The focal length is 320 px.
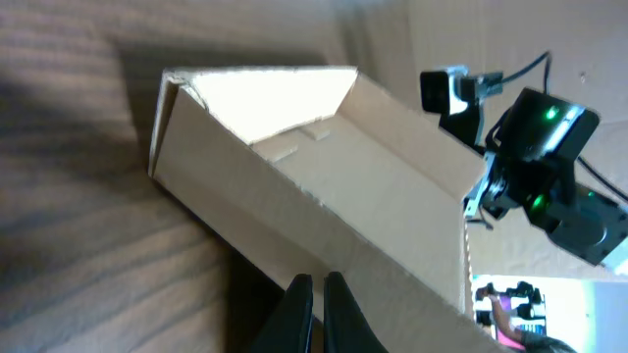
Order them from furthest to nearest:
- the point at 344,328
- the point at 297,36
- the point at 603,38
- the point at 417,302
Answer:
1. the point at 603,38
2. the point at 297,36
3. the point at 417,302
4. the point at 344,328

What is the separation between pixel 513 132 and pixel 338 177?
21.0cm

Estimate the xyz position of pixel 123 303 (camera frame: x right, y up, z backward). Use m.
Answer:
(-0.066, -0.043, -0.107)

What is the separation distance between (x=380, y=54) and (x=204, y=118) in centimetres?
49.5

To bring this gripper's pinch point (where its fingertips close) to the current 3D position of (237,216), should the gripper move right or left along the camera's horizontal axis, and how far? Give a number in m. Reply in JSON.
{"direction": "left", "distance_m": 0.027}

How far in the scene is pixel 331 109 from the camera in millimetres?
262

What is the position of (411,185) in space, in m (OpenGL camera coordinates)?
(0.072, -0.007, -0.244)

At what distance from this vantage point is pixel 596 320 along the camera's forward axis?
2.387 m

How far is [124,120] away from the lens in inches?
4.50

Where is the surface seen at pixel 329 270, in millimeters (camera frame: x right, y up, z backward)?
(4, -31, -104)

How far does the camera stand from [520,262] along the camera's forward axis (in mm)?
907

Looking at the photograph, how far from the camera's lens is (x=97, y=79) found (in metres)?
0.107

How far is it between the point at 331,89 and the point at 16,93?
0.183 m

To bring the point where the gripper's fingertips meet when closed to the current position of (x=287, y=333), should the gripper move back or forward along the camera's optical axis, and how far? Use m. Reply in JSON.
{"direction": "back", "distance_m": 0.035}

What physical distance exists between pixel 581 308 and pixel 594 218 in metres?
2.933

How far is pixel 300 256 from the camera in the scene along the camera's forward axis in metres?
0.107

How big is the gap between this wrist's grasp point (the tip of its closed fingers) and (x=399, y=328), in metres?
0.030

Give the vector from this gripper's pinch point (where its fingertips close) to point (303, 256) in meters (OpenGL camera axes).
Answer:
(-0.004, 0.007, -0.012)

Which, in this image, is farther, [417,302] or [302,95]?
[302,95]

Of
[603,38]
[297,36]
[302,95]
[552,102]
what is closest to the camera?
[302,95]

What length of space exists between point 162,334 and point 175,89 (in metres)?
0.091

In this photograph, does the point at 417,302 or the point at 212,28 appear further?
the point at 212,28

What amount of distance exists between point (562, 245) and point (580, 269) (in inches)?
28.95

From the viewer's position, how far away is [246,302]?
165mm

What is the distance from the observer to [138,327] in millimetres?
112

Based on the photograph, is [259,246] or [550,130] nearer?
[259,246]

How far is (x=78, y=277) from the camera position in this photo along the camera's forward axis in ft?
0.315
